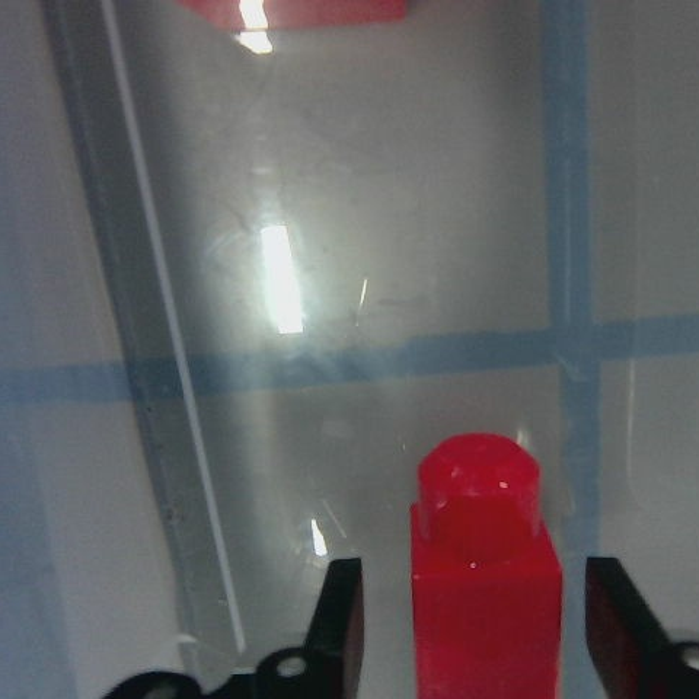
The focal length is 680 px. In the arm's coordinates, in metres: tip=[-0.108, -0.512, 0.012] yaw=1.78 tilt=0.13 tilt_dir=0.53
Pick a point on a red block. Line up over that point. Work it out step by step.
Red block: at (485, 575)
Going straight down, the gripper lands at: (472, 594)
Offset right in the picture ≈ 0.000 m
Offset up in the picture ≈ 0.016 m
Picture right, in the arm's axes = (cos(yaw), sin(yaw)) = (cos(1.78), sin(1.78)) = (-0.208, 0.978)
Picture up, in the arm's axes = (-sin(yaw), cos(yaw)) = (-0.978, -0.208)
Move = offset right × picture right + offset up × picture up = 0.000 × (-0.208, 0.978) + 0.016 × (-0.978, -0.208) = (-0.016, -0.003) m
Goal = tip + move = (-0.108, -0.512) + (-0.016, -0.003) = (-0.124, -0.515) m
Distance to move = √((-0.016)² + (-0.003)²) = 0.016 m
Already lined up (within 0.02 m)? 0.016 < 0.02, so yes
